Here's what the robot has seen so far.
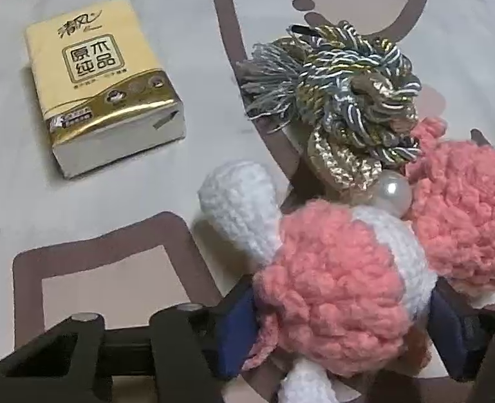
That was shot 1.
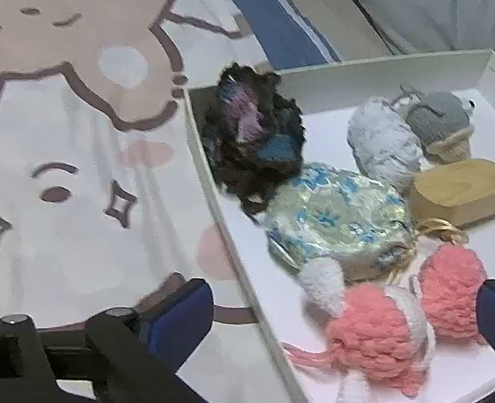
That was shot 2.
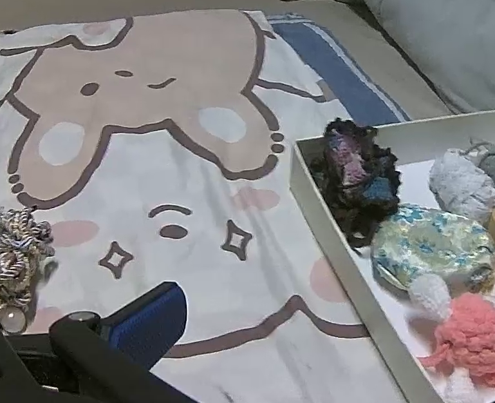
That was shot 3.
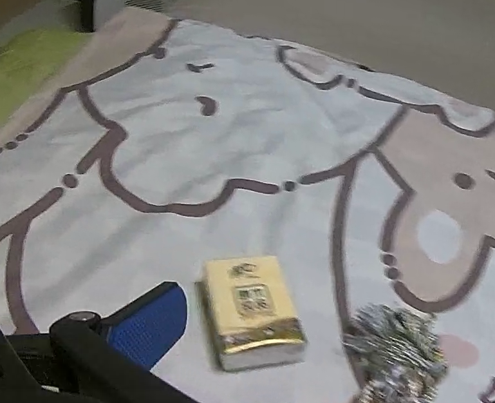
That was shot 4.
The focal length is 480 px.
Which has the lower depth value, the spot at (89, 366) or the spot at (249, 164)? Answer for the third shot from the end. When the spot at (89, 366) and the spot at (249, 164) are compared by distance to the camera, the closer is the spot at (89, 366).
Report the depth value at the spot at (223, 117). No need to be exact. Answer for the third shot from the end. The spot at (223, 117) sits 327 mm from the camera.
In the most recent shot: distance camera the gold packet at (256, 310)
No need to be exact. From where the picture was taken, the gold packet at (256, 310) is about 299 mm away.
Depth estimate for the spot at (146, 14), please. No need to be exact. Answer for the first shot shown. The depth of the spot at (146, 14) is 234 mm.
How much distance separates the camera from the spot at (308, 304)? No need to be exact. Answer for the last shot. The range from the camera to the spot at (308, 304) is 336 mm.
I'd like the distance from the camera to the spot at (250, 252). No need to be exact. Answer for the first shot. The distance from the camera to the spot at (250, 252) is 139 mm.
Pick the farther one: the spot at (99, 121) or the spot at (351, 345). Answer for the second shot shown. Between the spot at (99, 121) and the spot at (351, 345), the object deeper in the scene is the spot at (99, 121).
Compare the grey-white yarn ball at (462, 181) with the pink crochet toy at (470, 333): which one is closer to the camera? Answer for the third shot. Of the grey-white yarn ball at (462, 181) and the pink crochet toy at (470, 333), the camera is closer to the pink crochet toy.
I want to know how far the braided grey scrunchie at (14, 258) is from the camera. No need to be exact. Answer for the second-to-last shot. The braided grey scrunchie at (14, 258) is at a depth of 308 mm.
